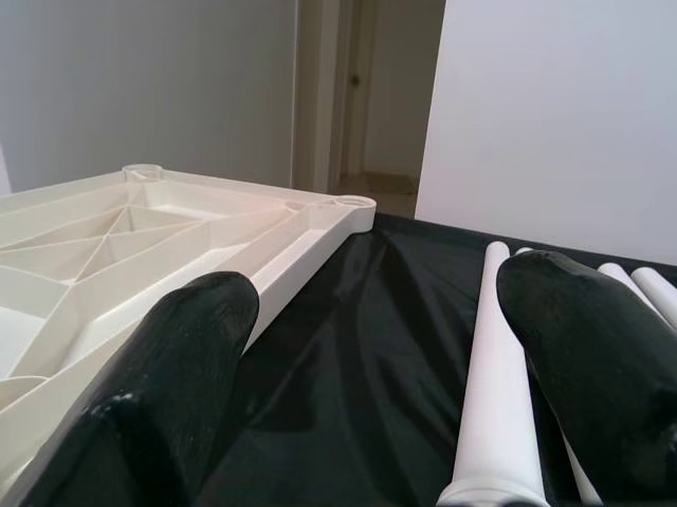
- Given pixel x=153, y=242 and pixel x=553, y=18, return the one farther from the camera. Answer in a sentence.
- Comparing pixel x=553, y=18 and pixel x=153, y=242, the more distant object is pixel x=553, y=18.
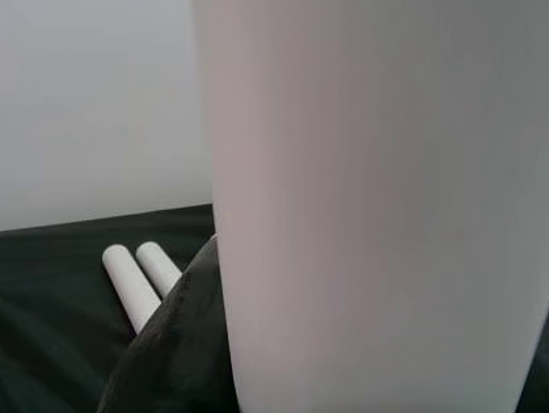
- Given pixel x=77, y=357 and pixel x=262, y=30, return the one farther from the camera. Answer in a sentence.
- Comparing pixel x=262, y=30 and pixel x=77, y=357, the more distant object is pixel x=77, y=357.
